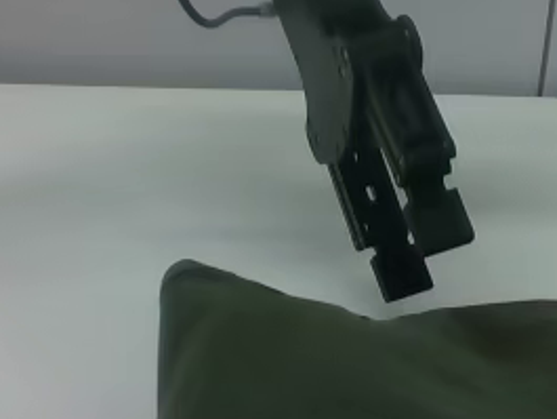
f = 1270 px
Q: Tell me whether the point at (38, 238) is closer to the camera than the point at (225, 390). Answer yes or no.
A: no
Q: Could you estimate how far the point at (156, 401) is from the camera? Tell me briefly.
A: Close to 17.0 inches.
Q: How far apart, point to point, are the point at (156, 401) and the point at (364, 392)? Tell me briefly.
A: Estimated: 2.8 inches.
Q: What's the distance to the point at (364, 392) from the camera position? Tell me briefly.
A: Estimated at 16.5 inches.
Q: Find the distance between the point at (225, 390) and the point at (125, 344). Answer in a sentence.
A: It comes to 2.9 inches.
